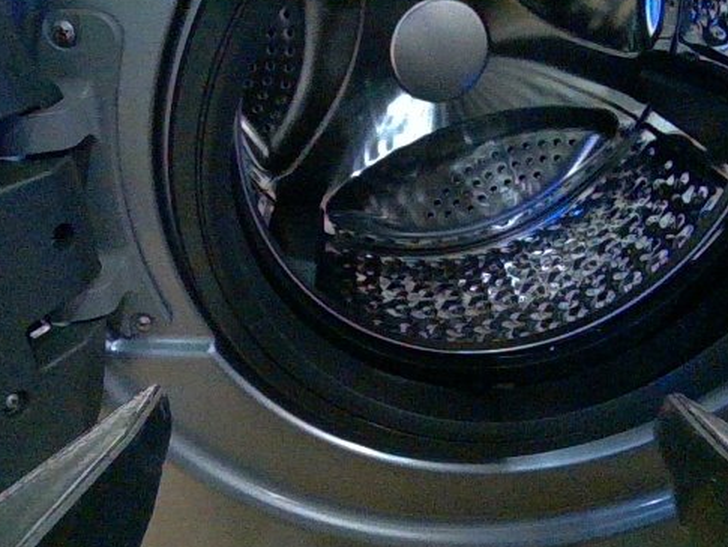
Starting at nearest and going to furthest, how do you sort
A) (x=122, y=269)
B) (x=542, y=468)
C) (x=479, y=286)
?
1. (x=122, y=269)
2. (x=542, y=468)
3. (x=479, y=286)

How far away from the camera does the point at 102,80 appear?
0.243 m

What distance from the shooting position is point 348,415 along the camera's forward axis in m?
0.366

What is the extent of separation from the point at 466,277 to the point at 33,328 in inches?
20.34

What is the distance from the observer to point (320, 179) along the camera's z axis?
0.760m

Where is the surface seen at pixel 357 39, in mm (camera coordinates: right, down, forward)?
(-7, -257, 670)

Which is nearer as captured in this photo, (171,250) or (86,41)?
(86,41)

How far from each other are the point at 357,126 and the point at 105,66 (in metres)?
0.506

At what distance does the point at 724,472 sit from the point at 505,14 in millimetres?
681

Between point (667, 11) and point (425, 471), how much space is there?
556mm

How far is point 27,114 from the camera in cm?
22.1

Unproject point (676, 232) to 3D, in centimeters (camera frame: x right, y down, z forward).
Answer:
(32.6, -4.3, 63.1)

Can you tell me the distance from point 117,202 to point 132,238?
20 mm

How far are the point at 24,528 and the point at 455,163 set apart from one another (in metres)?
0.738

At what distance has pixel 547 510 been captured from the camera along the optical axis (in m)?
0.408

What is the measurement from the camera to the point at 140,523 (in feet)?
0.287

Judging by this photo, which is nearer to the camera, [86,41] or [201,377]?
[86,41]

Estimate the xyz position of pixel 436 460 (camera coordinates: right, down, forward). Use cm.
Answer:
(4.7, 12.1, 38.3)

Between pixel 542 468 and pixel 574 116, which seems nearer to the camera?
pixel 542 468

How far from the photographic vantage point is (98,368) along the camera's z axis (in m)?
0.283

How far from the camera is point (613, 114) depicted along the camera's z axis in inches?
29.26

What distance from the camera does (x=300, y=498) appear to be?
38.5 cm

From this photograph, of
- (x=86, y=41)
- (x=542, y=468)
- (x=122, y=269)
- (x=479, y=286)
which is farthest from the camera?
(x=479, y=286)
